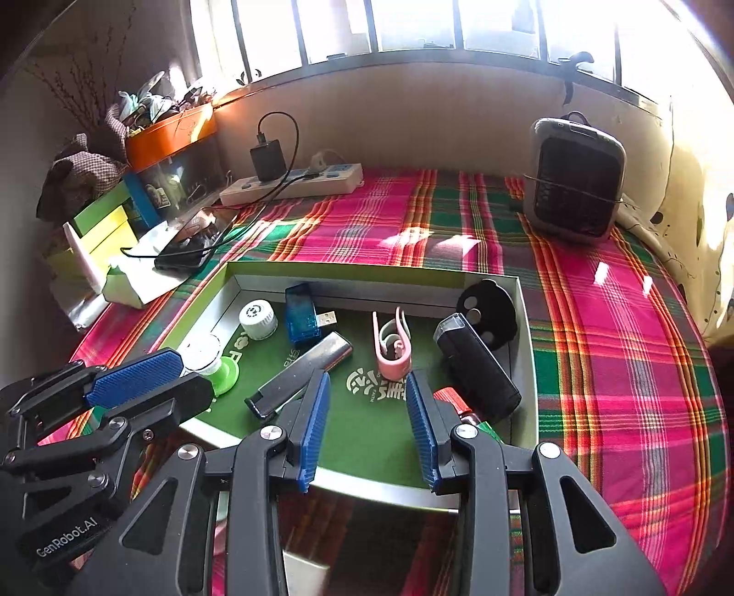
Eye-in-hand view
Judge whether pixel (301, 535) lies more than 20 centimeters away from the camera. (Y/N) N
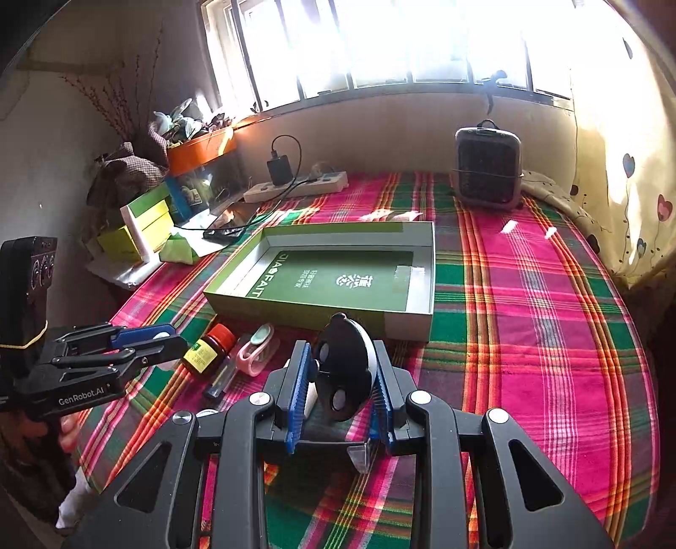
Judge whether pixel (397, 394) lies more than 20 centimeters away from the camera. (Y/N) N
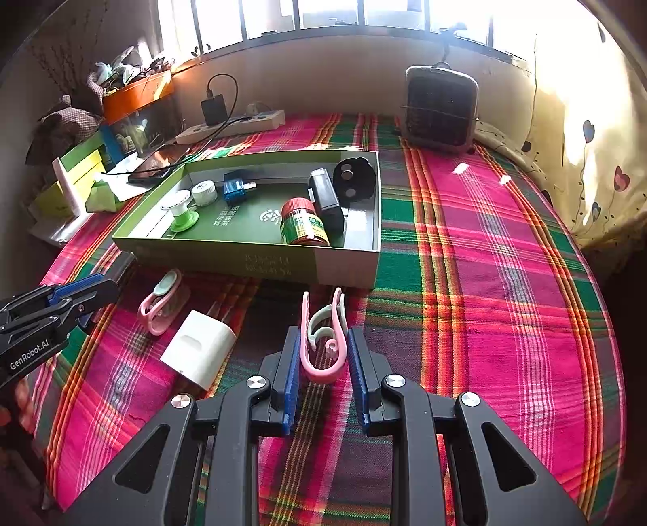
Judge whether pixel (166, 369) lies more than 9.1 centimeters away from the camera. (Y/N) Y
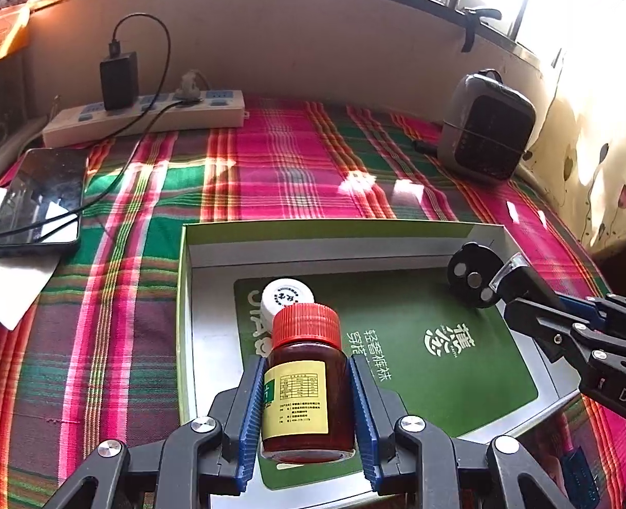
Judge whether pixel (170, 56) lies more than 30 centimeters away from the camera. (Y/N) Y
